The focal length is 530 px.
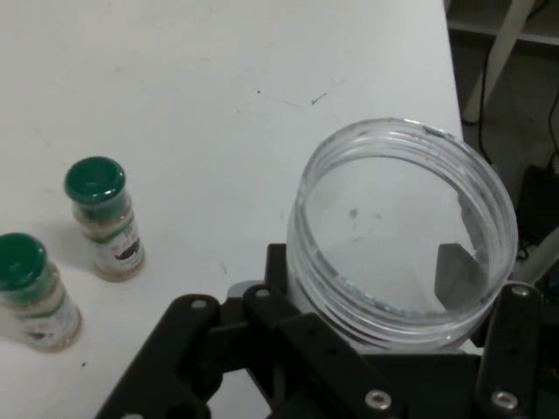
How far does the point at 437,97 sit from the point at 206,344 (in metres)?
0.470

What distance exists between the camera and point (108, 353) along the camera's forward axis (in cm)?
37.3

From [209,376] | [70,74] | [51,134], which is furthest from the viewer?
[70,74]

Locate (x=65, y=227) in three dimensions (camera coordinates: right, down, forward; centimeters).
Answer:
(-17.3, 1.5, 42.8)

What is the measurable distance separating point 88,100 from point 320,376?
467 millimetres

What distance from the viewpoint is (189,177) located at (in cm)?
46.4

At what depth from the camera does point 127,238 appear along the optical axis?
1.213ft

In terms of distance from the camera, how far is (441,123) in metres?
0.520

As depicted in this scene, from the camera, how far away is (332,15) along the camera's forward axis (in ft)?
1.988

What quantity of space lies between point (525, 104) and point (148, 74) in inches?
42.34

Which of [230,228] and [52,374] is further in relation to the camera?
[230,228]

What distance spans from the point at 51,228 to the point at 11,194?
0.050 m

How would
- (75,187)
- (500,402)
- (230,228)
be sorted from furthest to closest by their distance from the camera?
(230,228)
(75,187)
(500,402)

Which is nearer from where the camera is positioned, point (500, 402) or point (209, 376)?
point (500, 402)

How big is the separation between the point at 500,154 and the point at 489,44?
37.9 centimetres

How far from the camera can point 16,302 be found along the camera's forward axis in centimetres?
30.3

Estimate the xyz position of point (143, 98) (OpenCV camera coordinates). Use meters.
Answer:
(-0.132, -0.107, 0.514)

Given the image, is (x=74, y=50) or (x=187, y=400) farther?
(x=74, y=50)

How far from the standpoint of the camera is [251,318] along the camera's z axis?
139 millimetres

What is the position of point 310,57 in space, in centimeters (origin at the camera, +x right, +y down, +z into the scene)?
(3.2, -16.2, 56.4)

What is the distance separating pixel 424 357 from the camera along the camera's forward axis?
120 millimetres

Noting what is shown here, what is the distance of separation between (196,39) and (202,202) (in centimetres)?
21.2

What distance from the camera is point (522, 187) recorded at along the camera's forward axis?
114.6 centimetres
